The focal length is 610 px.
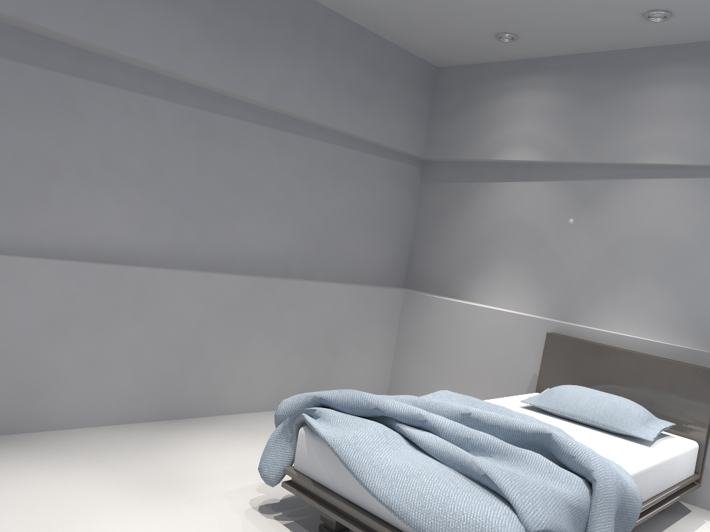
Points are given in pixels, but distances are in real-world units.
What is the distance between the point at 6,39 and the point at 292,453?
7.74ft

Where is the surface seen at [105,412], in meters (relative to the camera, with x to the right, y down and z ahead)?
(-1.39, 0.81, 3.41)

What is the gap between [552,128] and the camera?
4.35 m

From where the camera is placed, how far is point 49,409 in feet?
10.5

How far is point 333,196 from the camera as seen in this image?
14.9ft

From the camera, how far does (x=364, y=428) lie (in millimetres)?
2405

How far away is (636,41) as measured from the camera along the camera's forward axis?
3.90 meters

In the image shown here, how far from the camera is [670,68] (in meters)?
3.85

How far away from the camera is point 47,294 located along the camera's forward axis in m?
3.13

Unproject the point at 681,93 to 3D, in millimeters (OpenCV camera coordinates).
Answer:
(2015, -1068, 3798)

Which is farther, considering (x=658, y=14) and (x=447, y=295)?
(x=447, y=295)

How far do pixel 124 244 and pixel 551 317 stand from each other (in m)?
2.86

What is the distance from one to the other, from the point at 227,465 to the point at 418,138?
3.01 m

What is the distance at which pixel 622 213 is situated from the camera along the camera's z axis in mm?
4039

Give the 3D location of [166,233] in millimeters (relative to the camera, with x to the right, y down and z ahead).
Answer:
(-1119, -195, 3641)

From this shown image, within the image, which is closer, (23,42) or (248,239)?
(23,42)

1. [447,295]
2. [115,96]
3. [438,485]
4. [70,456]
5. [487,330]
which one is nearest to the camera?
[438,485]

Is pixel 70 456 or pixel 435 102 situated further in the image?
pixel 435 102

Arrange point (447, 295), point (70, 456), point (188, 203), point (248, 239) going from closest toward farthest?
point (70, 456), point (188, 203), point (248, 239), point (447, 295)

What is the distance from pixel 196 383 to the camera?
378cm

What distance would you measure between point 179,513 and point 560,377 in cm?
254

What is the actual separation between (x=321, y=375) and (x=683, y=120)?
2.90 m

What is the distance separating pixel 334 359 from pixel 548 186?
6.54 ft
